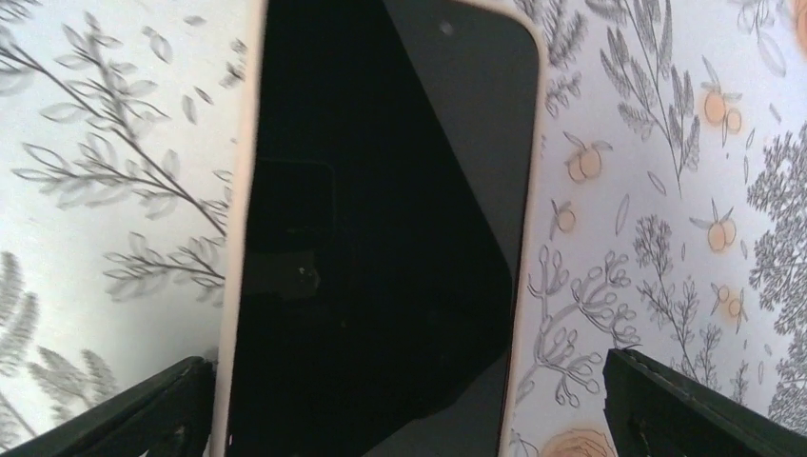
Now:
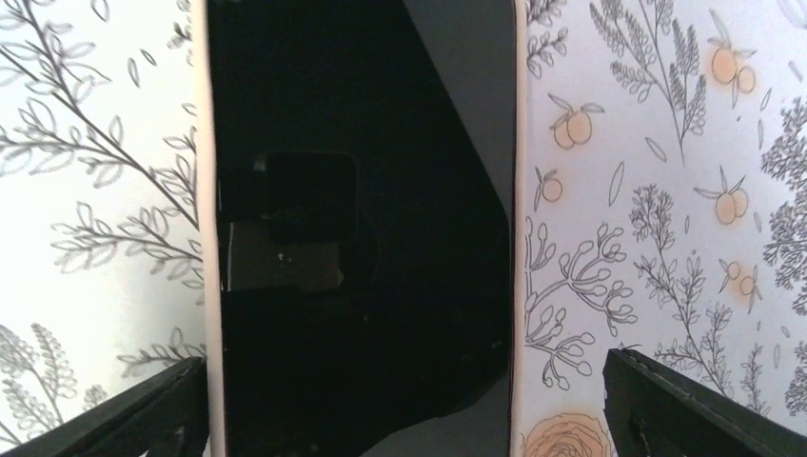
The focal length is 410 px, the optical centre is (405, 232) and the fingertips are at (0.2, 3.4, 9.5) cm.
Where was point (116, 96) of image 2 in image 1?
[172, 132]
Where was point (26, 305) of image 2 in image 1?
[80, 334]
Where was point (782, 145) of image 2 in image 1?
[764, 179]
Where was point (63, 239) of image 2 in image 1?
[115, 268]
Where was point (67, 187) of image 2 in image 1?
[121, 217]
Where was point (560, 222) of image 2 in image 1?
[572, 250]
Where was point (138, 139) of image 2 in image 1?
[190, 172]
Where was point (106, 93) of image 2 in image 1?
[162, 129]
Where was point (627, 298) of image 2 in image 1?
[631, 320]
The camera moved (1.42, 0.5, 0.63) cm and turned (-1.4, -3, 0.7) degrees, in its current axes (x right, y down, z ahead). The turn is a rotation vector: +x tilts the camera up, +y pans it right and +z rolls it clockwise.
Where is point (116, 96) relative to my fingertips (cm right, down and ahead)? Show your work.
In image 1: (172, 132)
Lens distortion: small
With the camera's turn undone = (172, 132) rotated by (1.4, 3, -0.7) degrees = (197, 127)
Shift in x = 197 - 116 = 81 px
Pixels from centre = 197 - 405 = -208 px
Depth = (focal length * move right - pixels from centre * move ahead) / shift = (410 * 1.42 - (-208) * 0.63) / 81 = (582.2 - (-131.04)) / 81 = 713.24 / 81 = 8.8 cm
Right of the camera = (x - centre x) * depth / focal length = (116 - 405) * 8.8 / 410 = -6.2 cm
Down from the camera = (y - centre y) * depth / focal length = (96 - 232) * 8.8 / 410 = -2.9 cm
Offset = (right, down, depth) - fingertips = (-6.2, -2.9, 8.8) - (0.2, 3.4, 9.5) = (-6.4, -6.3, -0.7) cm
Would the fingertips close on that exact spot? no
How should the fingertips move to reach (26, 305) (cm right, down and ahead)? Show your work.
In image 1: (80, 334)
Lens distortion: small
With the camera's turn undone = (80, 334) rotated by (1.4, 3, -0.7) degrees = (116, 323)
Shift in x = 116 - 26 = 90 px
Pixels from centre = 116 - 405 = -289 px
Depth = (focal length * move right - pixels from centre * move ahead) / shift = (410 * 1.42 - (-289) * 0.63) / 90 = (582.2 - (-182.07)) / 90 = 764.27 / 90 = 8.5 cm
Right of the camera: about -8.0 cm
Down from the camera: about 1.5 cm
Offset = (right, down, depth) - fingertips = (-8.0, 1.5, 8.5) - (0.2, 3.4, 9.5) = (-8.2, -1.9, -1.0) cm
Would the fingertips close on that exact spot? no
